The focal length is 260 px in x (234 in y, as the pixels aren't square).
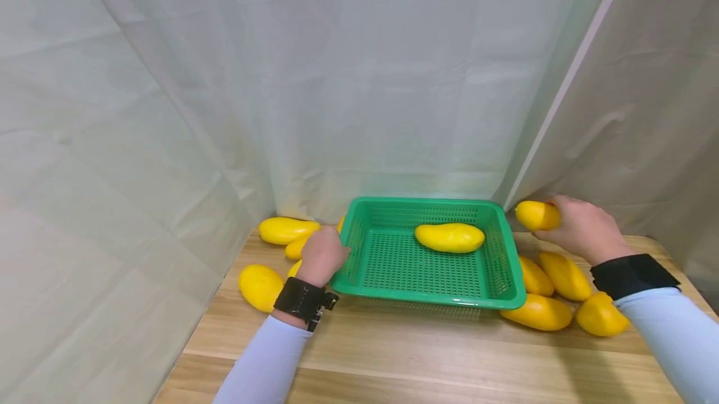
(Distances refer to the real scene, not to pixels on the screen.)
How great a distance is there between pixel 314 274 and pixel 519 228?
1.729ft

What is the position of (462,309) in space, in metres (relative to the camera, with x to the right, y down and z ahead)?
(0.187, 0.242, 0.540)

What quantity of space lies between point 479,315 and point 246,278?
1.584ft

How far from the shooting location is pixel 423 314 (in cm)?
54.0

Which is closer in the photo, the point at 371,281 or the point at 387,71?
the point at 387,71

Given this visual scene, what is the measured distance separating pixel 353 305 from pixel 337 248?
0.20 m

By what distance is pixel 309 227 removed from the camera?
0.71m

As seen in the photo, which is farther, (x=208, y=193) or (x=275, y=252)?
(x=275, y=252)

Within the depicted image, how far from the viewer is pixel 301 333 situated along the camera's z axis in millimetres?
377

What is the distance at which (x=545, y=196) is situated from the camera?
54.2 centimetres

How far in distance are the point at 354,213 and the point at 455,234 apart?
0.24 m

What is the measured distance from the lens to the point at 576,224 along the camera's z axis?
0.43 metres

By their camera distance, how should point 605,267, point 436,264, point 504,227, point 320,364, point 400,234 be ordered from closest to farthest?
point 605,267, point 320,364, point 504,227, point 436,264, point 400,234

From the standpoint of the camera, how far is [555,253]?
0.55 metres

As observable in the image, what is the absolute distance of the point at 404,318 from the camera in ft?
1.76

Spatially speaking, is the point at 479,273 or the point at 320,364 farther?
the point at 479,273

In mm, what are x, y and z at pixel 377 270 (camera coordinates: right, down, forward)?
(16, 173, 609)

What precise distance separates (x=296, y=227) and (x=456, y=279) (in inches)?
16.64

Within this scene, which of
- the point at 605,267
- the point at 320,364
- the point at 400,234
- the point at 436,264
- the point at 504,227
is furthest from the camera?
the point at 400,234

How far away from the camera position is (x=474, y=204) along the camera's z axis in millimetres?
610

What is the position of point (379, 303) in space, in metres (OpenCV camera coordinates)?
(0.019, 0.238, 0.561)

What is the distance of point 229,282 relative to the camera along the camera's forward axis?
624mm

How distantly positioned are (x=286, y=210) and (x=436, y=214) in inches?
15.09
